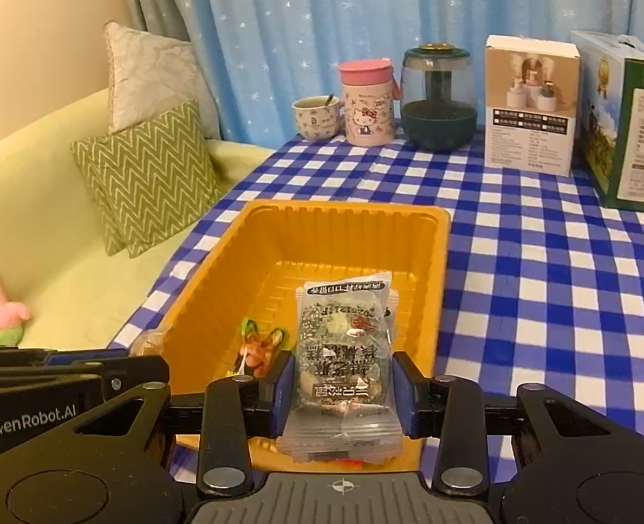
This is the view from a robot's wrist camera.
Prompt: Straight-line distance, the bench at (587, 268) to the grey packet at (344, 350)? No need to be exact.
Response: 35 cm.

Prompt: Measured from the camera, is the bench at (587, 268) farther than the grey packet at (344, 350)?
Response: Yep.

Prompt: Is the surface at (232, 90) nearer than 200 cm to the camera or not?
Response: Yep.

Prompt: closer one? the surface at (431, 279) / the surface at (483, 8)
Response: The surface at (431, 279).

